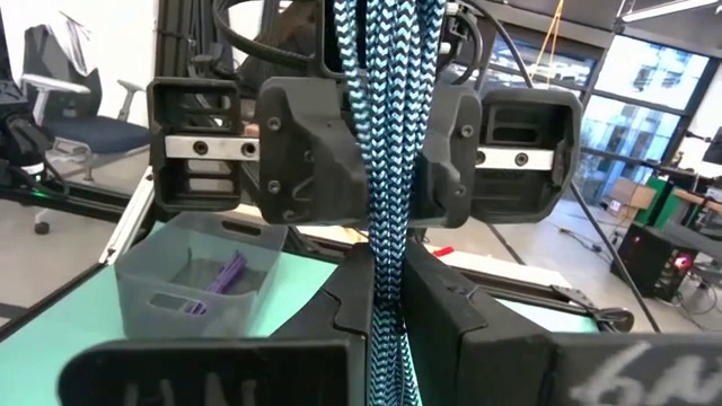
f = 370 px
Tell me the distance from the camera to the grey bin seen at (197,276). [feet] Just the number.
1.6
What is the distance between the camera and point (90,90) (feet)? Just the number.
7.2
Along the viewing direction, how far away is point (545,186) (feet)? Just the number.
0.5
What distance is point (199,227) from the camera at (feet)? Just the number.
1.7
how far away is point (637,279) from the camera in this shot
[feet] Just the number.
9.4
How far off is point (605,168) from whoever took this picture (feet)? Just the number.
15.0
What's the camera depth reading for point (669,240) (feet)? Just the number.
9.0
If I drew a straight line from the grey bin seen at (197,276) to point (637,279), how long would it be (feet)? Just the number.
11.3
